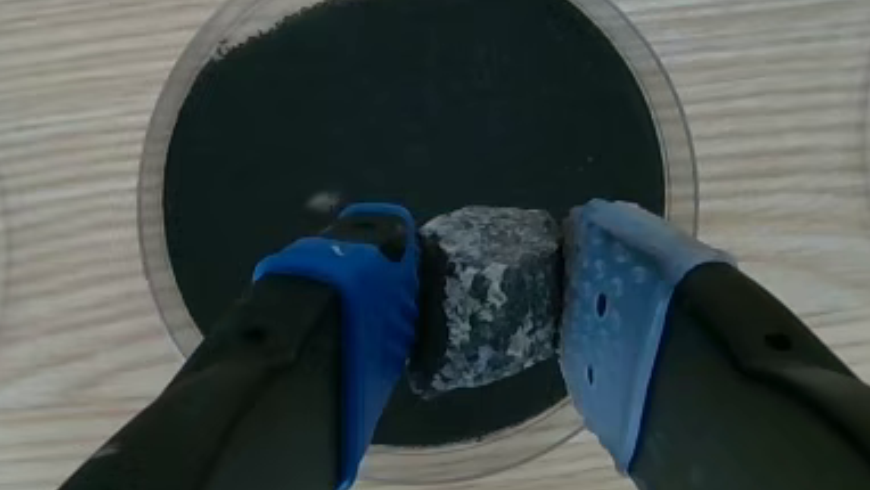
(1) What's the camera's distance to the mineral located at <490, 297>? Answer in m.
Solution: Maybe 0.14 m.
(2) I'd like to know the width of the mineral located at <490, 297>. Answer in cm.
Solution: 2 cm, roughly.
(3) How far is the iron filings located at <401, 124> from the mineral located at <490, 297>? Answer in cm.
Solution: I get 4 cm.
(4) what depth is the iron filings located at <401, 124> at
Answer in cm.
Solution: I'd say 16 cm.
